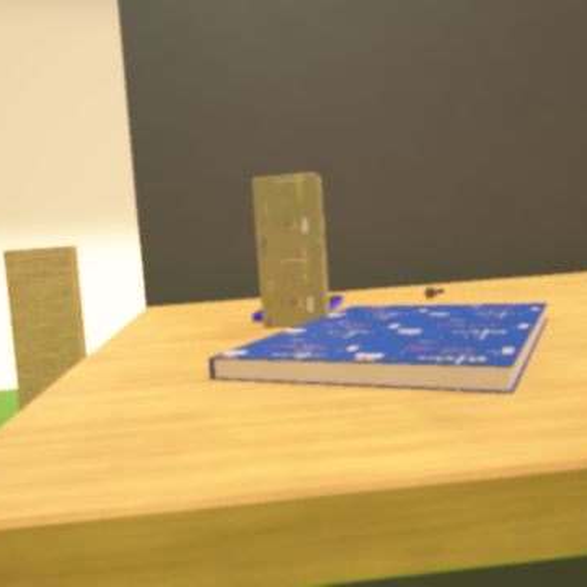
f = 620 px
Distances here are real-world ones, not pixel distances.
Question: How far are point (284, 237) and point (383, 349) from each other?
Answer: 211 mm.

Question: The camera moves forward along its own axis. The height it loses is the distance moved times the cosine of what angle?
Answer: 85°.

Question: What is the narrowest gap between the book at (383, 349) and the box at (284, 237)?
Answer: 12 mm.

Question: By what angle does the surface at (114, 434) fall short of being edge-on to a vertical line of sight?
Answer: 90°.

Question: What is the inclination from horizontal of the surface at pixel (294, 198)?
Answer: 90°.

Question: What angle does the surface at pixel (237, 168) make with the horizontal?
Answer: 90°.

